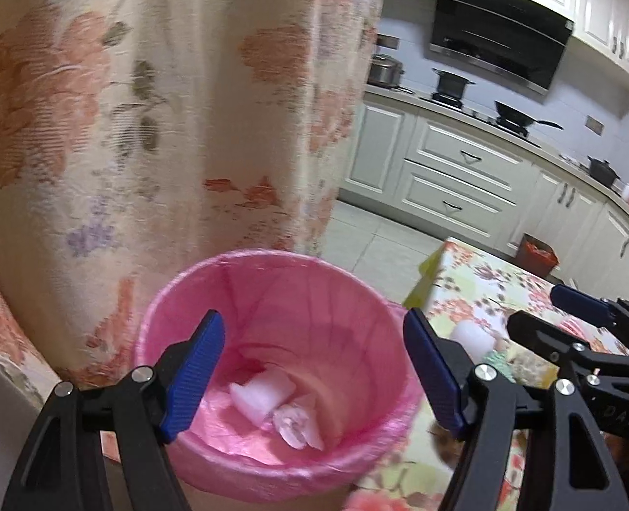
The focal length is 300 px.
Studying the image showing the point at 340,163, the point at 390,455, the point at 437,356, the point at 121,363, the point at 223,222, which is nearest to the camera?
the point at 437,356

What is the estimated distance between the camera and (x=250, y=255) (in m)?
0.319

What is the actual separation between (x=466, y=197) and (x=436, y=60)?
103.9 centimetres

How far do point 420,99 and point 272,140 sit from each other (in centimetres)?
149.7

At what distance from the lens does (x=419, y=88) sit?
1.813 m

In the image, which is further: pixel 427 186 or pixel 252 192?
pixel 427 186

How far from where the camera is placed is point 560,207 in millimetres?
1320

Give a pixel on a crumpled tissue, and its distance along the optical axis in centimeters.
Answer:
(299, 425), 33.9 centimeters

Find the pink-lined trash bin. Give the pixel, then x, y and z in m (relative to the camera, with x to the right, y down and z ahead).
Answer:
(179, 303), at (-0.134, 0.049, 0.275)

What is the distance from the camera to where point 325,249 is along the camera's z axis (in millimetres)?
1536

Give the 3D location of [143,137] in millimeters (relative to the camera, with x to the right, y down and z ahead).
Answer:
(-132, -90, 191)

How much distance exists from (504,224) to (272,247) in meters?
1.681

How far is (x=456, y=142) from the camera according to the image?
57.65 inches

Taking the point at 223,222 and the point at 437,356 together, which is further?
the point at 223,222

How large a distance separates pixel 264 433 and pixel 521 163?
5.742 ft

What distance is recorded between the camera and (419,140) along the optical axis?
5.101 ft

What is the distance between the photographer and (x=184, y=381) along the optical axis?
7.9 centimetres

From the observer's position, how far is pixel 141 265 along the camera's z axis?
0.787ft

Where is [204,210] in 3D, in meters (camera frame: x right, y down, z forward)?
(-0.118, -0.047, 0.302)
